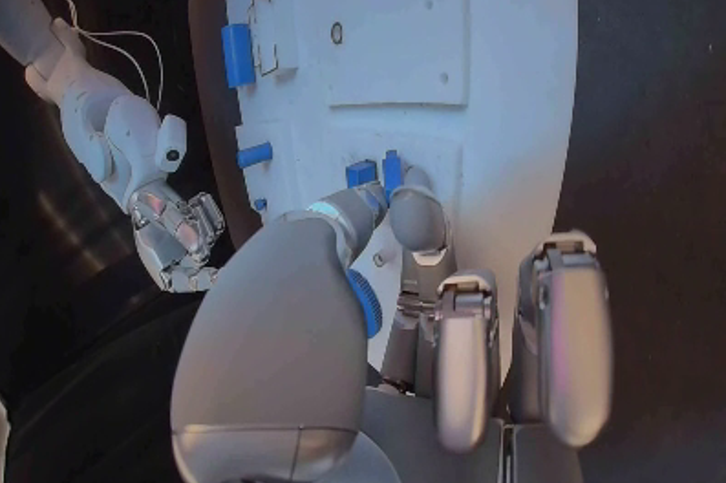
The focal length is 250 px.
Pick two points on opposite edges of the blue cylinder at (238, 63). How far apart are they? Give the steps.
Actual span ~ 6.3 cm
Opposite edges: (235, 23), (241, 87)
Span in the image = sqrt((241 - 235)**2 + (87 - 23)**2) = 64 px
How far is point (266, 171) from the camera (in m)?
0.278
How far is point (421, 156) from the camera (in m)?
0.134
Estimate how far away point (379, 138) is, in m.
0.150
